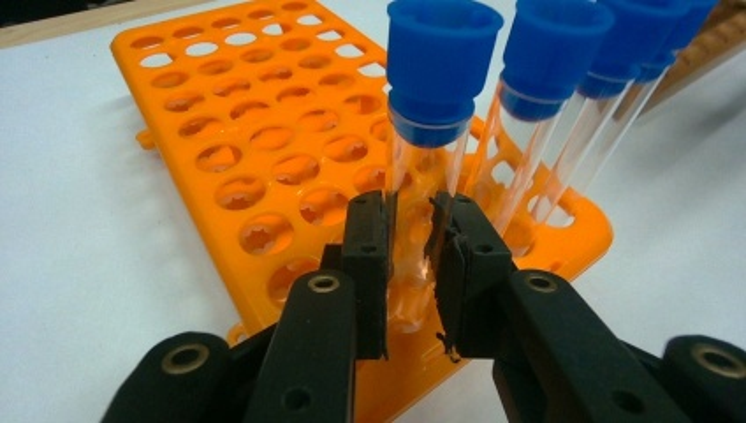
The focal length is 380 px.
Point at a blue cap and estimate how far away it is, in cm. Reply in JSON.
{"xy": [560, 27], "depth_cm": 5.3}
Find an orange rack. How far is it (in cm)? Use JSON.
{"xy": [255, 76], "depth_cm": 18.9}
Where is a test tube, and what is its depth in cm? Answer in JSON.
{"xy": [433, 55], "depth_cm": 5.2}
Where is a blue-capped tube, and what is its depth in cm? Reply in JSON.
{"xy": [581, 155], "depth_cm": 10.1}
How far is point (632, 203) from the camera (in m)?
0.21
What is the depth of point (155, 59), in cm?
20.8
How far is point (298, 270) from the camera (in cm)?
12.3
